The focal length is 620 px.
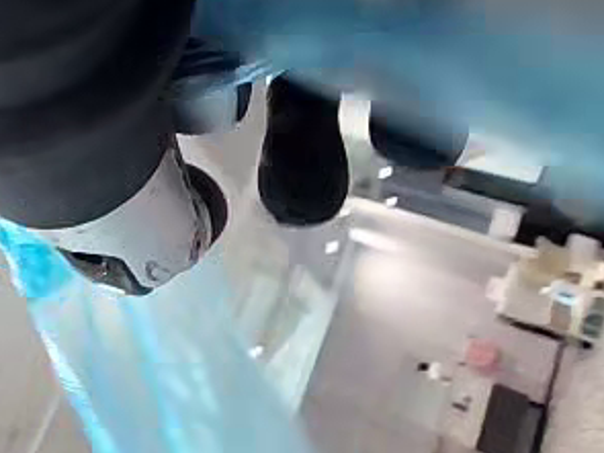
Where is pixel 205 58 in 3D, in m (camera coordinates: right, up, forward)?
(-0.014, 0.024, 0.085)

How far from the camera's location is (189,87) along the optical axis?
0.088 m

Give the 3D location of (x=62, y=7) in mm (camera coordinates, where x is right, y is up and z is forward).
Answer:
(-22, 21, 54)

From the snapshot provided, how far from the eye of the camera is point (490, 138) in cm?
10.5

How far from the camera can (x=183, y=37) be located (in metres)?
0.073

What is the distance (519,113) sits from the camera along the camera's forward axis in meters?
0.102

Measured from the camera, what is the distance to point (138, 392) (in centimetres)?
23.2

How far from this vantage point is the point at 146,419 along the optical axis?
23.3 centimetres

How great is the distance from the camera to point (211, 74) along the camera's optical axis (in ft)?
0.287

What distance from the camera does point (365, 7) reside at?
0.079 m

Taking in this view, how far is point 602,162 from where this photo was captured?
0.103m

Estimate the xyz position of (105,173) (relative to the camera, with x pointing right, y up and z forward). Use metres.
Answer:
(-0.027, 0.007, 0.082)
